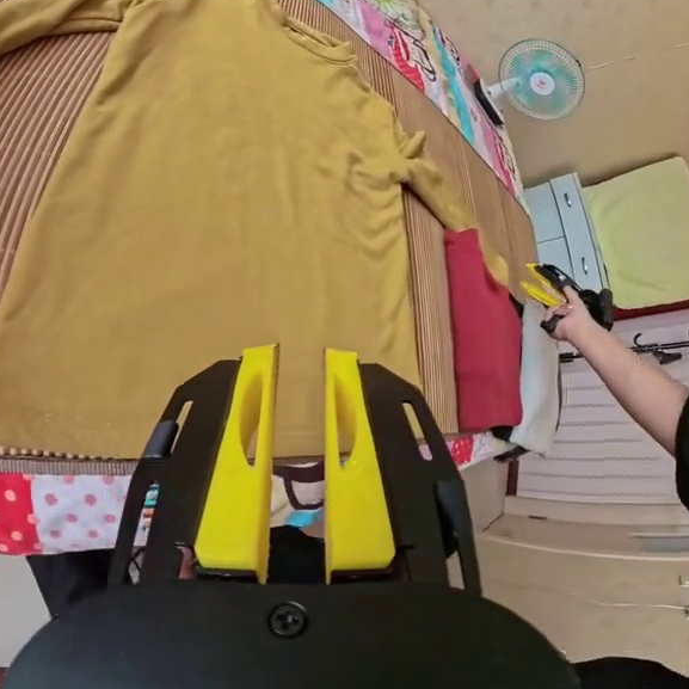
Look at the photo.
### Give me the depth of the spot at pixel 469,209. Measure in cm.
Approximately 107.6 centimeters.

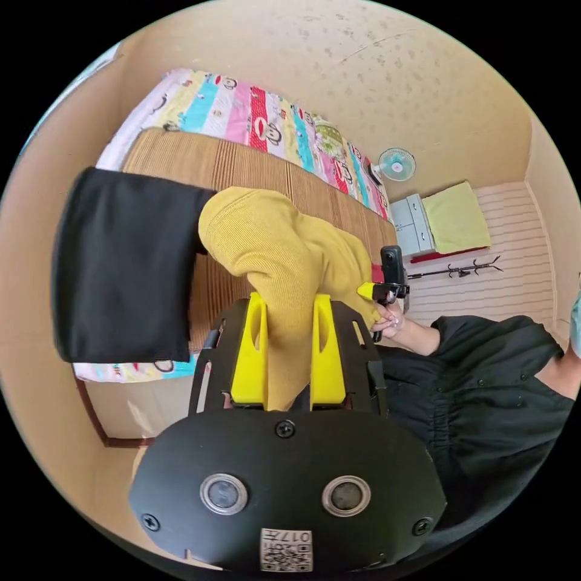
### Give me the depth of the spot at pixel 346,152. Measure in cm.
Approximately 156.0 centimeters.

